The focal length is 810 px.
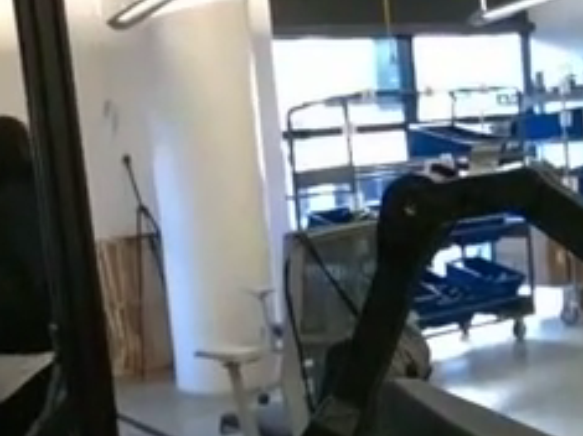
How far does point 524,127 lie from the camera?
5999mm

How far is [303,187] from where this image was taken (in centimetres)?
514.8

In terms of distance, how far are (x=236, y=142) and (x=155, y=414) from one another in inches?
64.14

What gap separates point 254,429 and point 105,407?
5.786ft

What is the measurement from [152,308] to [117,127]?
1.215 meters

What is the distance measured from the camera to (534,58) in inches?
248.93

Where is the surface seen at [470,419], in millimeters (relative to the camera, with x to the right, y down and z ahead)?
(19, 23, 95)

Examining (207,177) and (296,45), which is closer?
(207,177)

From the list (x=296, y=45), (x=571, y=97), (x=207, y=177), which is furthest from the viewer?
(x=571, y=97)

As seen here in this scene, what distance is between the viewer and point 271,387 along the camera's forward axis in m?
2.493

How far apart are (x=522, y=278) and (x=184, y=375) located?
2.309 meters

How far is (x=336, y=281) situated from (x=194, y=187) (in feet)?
8.500

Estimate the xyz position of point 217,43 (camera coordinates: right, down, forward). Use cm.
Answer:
(-44.2, -100.3, 472.9)

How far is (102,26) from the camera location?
5023 mm

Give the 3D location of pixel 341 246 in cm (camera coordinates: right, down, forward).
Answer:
(12.4, 8.1, 231.1)

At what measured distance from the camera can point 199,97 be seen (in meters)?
4.696

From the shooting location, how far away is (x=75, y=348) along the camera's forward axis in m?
0.667

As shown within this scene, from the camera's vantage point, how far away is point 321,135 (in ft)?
17.471

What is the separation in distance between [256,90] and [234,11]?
0.469 m

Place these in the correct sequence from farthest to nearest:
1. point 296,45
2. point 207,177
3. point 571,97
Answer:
1. point 571,97
2. point 296,45
3. point 207,177

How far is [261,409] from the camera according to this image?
7.938ft
